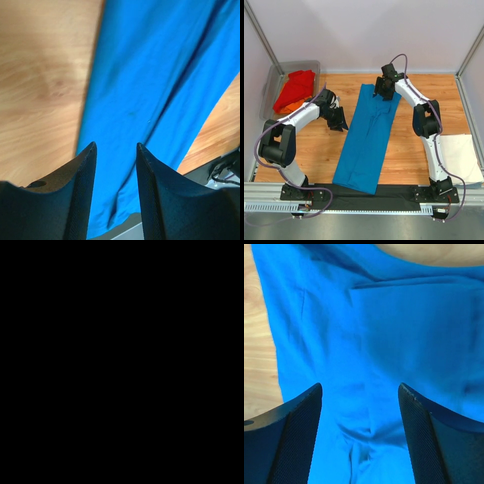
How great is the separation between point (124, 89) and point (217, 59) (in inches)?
5.46

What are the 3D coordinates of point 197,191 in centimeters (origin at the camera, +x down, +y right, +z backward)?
(2.4, 2.6, -6.5)

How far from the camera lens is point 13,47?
0.437 ft

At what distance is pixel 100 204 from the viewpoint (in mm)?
311

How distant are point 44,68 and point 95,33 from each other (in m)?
0.05

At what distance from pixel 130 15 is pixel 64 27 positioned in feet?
0.18

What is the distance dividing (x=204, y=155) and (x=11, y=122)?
395 mm

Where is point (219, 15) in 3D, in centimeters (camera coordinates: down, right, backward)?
(-11.2, 10.7, -20.8)

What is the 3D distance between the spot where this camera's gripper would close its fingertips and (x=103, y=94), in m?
0.07

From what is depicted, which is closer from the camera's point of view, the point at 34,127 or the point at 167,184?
the point at 167,184

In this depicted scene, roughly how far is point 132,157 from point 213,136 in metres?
0.21

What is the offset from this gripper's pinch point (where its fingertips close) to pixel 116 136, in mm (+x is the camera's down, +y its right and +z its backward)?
(-1, -1, -91)

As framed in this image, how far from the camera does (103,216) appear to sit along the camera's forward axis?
330mm

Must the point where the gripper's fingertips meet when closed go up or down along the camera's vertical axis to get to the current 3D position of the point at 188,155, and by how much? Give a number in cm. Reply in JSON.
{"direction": "down", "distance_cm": 5.0}

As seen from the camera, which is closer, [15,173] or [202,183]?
[15,173]

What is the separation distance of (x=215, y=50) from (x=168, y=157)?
18.2 centimetres

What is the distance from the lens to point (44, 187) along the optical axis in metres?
0.07

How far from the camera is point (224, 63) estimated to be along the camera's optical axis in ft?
0.86

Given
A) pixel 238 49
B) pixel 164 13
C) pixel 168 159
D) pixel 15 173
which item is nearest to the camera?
pixel 164 13

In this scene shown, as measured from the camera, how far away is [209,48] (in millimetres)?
231

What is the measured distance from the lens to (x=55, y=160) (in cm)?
21.6

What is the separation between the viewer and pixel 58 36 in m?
0.14

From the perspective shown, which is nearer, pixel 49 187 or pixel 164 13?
pixel 49 187

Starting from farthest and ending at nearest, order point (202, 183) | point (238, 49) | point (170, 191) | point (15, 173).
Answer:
point (202, 183) → point (238, 49) → point (15, 173) → point (170, 191)

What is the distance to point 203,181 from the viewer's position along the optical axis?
532 millimetres

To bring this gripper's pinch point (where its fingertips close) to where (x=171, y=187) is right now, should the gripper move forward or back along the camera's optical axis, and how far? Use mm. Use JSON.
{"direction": "back", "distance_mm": 78}

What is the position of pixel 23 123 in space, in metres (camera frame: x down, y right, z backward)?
(0.003, -0.085, -0.171)
